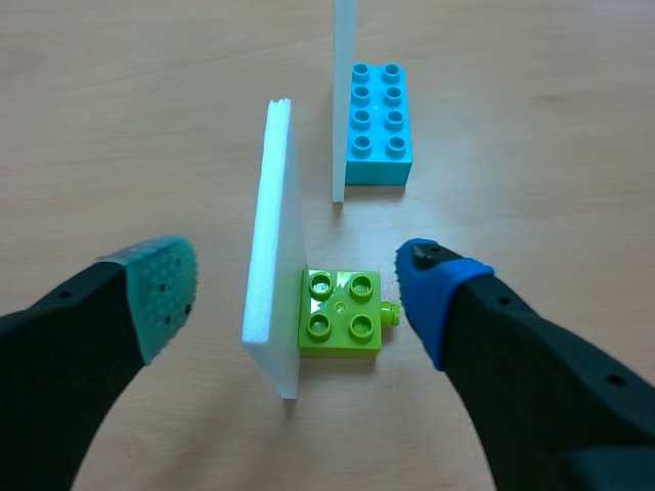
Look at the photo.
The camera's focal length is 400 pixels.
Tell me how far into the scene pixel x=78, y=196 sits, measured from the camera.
0.212 m
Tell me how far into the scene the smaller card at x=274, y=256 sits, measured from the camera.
0.088 m
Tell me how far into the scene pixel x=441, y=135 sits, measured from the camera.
0.223 m
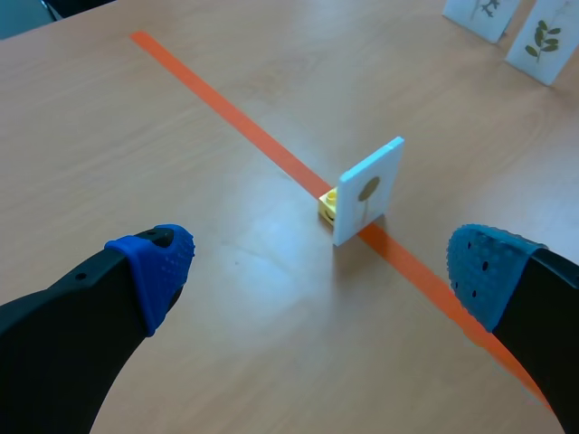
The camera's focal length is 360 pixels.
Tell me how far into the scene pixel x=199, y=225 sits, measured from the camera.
0.293 m
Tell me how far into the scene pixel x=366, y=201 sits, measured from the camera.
0.265 m
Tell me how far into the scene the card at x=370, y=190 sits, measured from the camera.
0.257 m
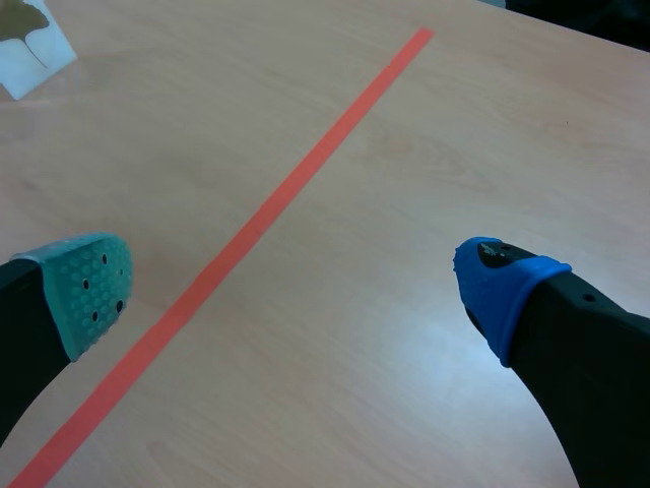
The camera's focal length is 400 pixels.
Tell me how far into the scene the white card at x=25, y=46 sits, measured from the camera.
0.424 m
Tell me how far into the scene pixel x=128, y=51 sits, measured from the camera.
0.487 m
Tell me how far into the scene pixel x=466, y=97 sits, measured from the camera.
0.435 m
